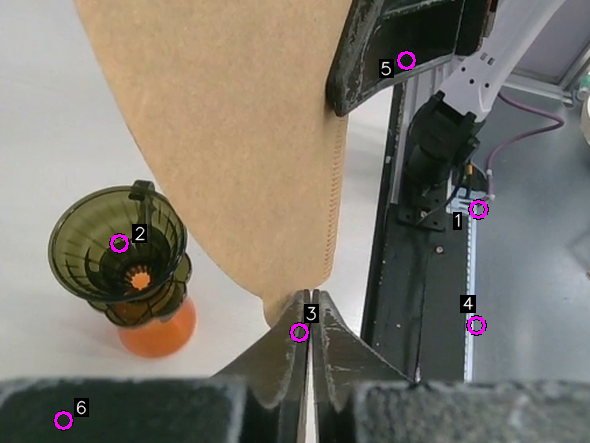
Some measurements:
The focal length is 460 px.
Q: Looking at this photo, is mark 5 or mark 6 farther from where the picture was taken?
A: mark 5
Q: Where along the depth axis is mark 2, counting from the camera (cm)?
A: 41.9
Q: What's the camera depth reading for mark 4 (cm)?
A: 57.2
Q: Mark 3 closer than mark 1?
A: yep
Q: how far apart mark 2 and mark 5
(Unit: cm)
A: 32.6
